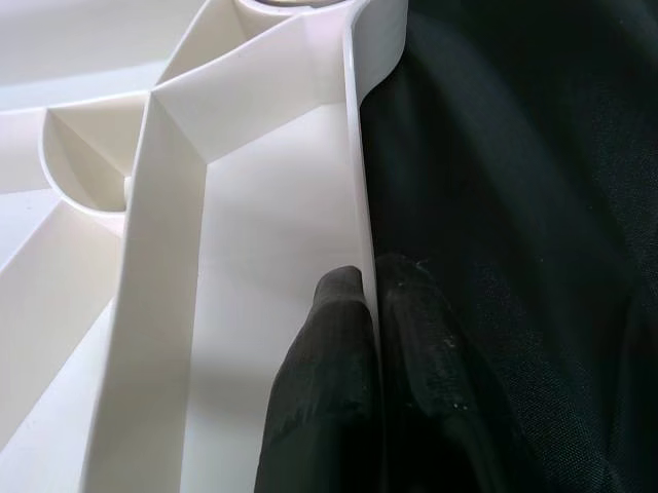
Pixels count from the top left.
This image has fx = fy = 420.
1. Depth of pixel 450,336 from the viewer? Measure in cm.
6.3
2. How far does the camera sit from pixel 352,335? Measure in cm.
6.5
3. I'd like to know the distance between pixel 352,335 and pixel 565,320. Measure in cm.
6.1
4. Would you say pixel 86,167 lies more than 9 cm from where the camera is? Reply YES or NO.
YES.
